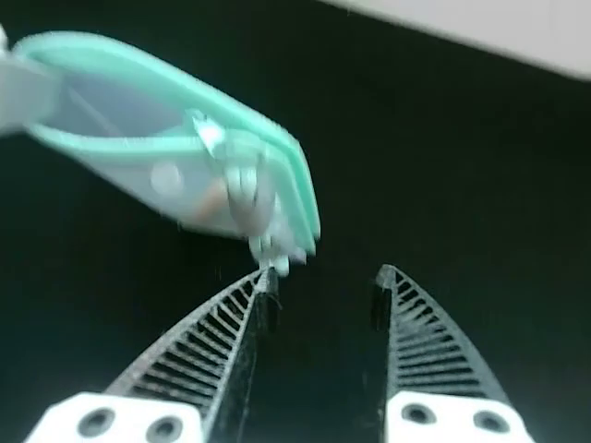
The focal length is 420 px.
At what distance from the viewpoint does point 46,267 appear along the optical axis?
35.4 centimetres

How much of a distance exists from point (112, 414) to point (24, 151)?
1.356ft

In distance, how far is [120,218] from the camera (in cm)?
36.9

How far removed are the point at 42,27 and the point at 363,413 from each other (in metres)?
0.522

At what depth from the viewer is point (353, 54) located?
438 mm

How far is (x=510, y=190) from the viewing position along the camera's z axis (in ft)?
1.218

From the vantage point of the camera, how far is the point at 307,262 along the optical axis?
1.147ft

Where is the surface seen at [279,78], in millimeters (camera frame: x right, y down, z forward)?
(-27, -147, 429)

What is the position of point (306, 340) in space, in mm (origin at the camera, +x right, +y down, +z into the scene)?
(0, 93, 326)

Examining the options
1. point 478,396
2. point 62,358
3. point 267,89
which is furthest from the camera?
point 267,89

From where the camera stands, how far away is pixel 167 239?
14.20 inches

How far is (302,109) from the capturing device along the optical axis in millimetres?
414

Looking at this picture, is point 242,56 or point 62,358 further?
point 242,56

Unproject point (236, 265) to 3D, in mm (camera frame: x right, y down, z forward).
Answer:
(-58, 37, 350)

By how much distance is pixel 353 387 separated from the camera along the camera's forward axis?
31.3 cm

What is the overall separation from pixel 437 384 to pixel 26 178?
422 mm

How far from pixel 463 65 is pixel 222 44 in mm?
254

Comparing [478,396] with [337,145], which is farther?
[337,145]

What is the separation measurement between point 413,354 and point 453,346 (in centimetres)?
1.1

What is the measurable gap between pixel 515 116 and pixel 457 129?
0.059 meters

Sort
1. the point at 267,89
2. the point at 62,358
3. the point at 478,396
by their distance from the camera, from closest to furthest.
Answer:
the point at 478,396 < the point at 62,358 < the point at 267,89

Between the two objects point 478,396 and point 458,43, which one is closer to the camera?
point 478,396

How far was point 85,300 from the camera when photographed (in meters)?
0.341
